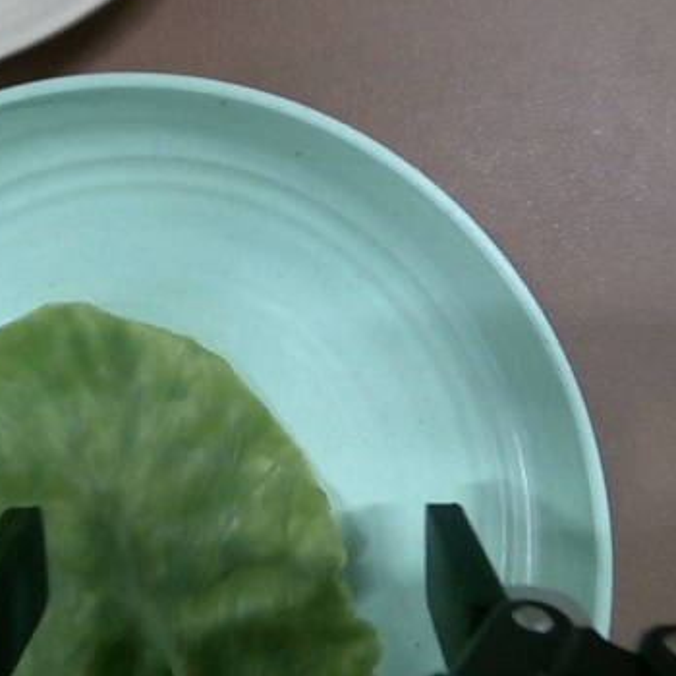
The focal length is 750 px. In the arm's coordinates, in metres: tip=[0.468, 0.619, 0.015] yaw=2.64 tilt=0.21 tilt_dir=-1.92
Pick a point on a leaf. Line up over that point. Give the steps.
Leaf: pixel (199, 593)
Where the gripper would land: (235, 522)
Error right in the picture ≈ -0.006 m
Error up in the picture ≈ -0.011 m
Picture right, in the arm's axes = (cos(yaw), sin(yaw)) = (cos(2.64), sin(2.64)) = (-0.877, 0.481)
Picture up, in the arm's axes = (-sin(yaw), cos(yaw)) = (-0.481, -0.877)
Move = error right * picture right + error up * picture up = -0.006 * (-0.877, 0.481) + (-0.011) * (-0.481, -0.877) = (0.011, 0.007) m
Target = tip + move = (0.468, 0.619) + (0.011, 0.007) = (0.479, 0.626) m
Length of the move = sqrt(0.011^2 + 0.007^2) = 0.013 m
Lined up before the move (within 0.02 m)? 0.013 < 0.02, so yes
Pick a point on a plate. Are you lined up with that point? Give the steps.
Plate: pixel (217, 213)
Where the gripper would land: (235, 522)
Error right in the picture ≈ -0.004 m
Error up in the picture ≈ 0.069 m
Picture right, in the arm's axes = (cos(yaw), sin(yaw)) = (cos(2.64), sin(2.64)) = (-0.877, 0.481)
Picture up, in the arm's axes = (-sin(yaw), cos(yaw)) = (-0.481, -0.877)
Move = error right * picture right + error up * picture up = -0.004 * (-0.877, 0.481) + 0.069 * (-0.481, -0.877) = (-0.030, -0.062) m
Target = tip + move = (0.468, 0.619) + (-0.030, -0.062) = (0.438, 0.557) m
Length of the move = sqrt((-0.030)^2 + (-0.062)^2) = 0.069 m
Lined up (within 0.02 m)? 0.069 >= 0.02, so no
